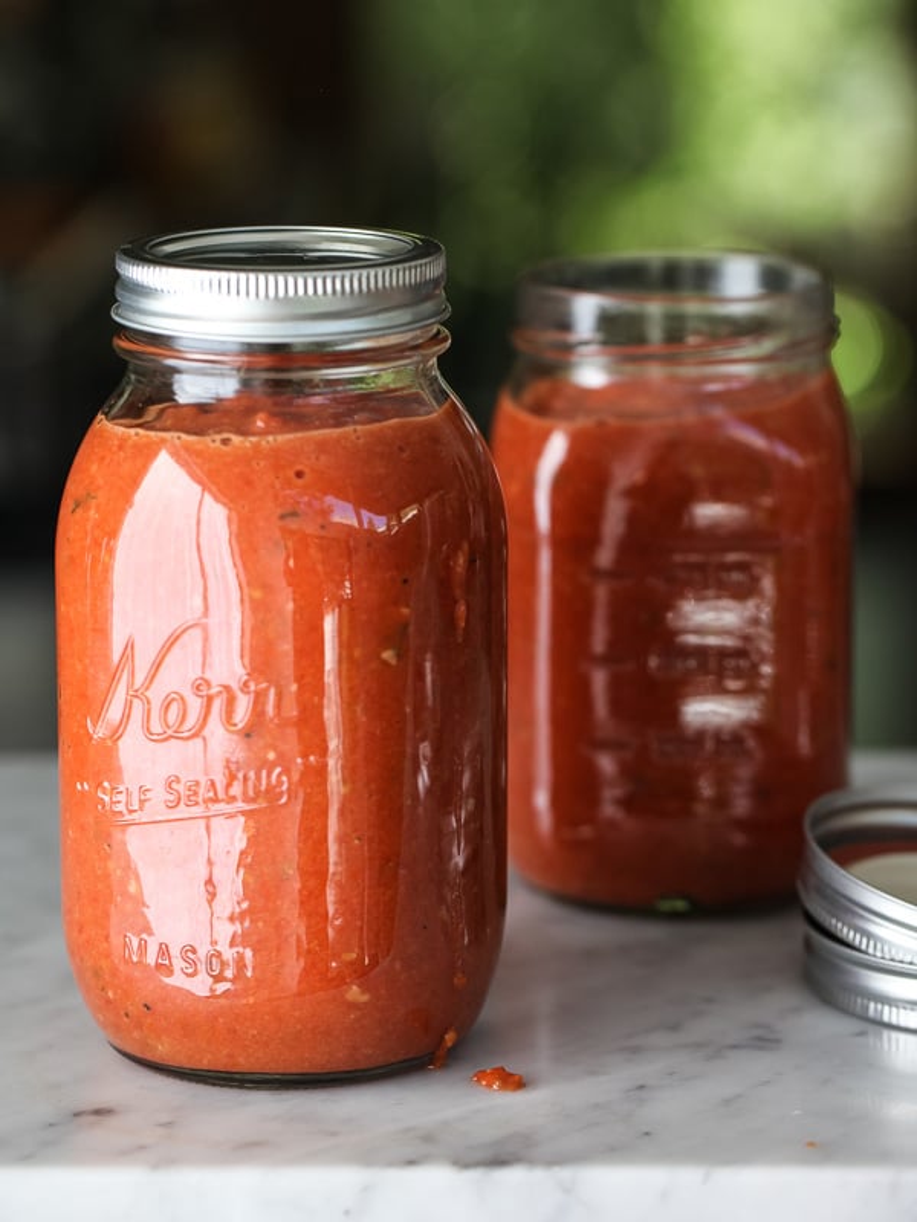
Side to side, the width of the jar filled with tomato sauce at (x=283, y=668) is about 3.7 in.
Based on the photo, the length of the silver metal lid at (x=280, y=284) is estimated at 2.7 in.
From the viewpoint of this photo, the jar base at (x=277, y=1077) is 25.0 in away.
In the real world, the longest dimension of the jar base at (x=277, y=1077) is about 2.7 in.
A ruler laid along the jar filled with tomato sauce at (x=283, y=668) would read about 7.1 in.
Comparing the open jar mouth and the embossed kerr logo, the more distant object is the open jar mouth.
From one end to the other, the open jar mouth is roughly 3.2 in.
